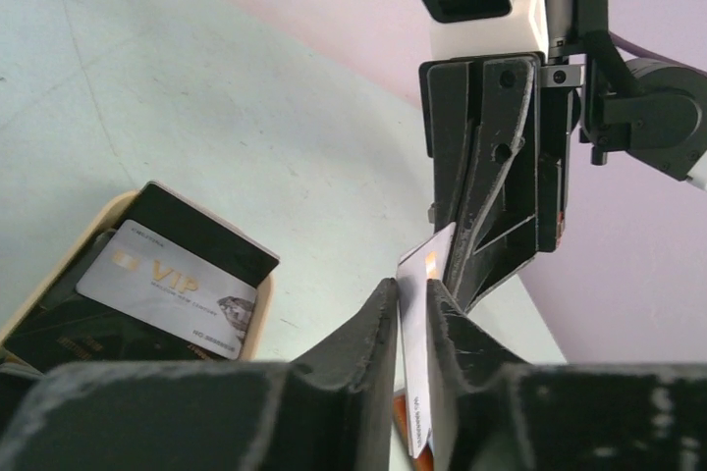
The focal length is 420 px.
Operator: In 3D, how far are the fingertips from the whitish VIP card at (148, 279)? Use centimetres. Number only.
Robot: 16.1
